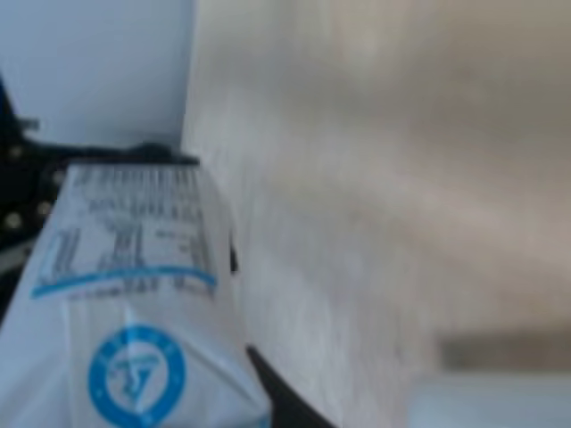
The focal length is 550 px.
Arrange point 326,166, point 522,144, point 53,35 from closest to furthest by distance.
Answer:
point 522,144, point 326,166, point 53,35

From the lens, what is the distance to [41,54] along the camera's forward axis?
44.9cm

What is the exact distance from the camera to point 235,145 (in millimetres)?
414

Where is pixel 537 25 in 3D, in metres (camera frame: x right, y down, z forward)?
(0.093, -0.076, 0.209)

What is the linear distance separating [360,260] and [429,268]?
48 mm

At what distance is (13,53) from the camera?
17.49 inches

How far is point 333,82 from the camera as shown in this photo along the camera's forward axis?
312mm

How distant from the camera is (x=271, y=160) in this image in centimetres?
37.0

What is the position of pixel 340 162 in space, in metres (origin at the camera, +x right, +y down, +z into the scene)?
(0.028, -0.035, 0.309)

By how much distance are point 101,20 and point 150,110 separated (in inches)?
3.37

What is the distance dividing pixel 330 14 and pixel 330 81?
0.120ft

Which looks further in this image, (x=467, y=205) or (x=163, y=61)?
(x=163, y=61)

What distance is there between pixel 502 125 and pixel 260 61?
20.1cm

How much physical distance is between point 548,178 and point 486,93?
0.046m

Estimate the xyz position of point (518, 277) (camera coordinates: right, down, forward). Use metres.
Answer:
(0.090, 0.021, 0.217)

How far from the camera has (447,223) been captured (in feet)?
0.807

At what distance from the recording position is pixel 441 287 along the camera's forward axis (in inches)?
9.84

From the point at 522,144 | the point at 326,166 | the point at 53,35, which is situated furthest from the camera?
the point at 53,35

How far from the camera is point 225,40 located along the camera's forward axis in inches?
16.58

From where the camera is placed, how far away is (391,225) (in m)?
0.276

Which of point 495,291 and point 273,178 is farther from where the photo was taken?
point 273,178

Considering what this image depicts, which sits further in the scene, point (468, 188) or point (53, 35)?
point (53, 35)

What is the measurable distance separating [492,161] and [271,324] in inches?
7.91
